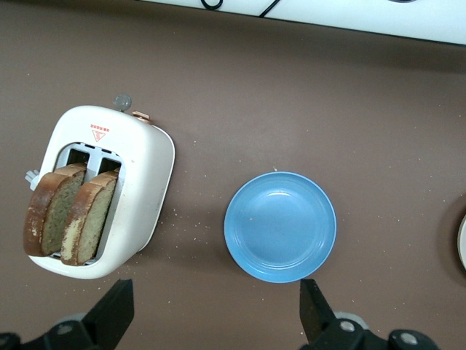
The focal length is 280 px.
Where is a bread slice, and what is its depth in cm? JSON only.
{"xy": [55, 191], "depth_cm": 29.7}
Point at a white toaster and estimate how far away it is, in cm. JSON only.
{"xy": [105, 138], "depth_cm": 34.9}
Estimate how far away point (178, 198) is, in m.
0.52
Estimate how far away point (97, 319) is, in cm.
11.4
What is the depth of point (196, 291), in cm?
52.3
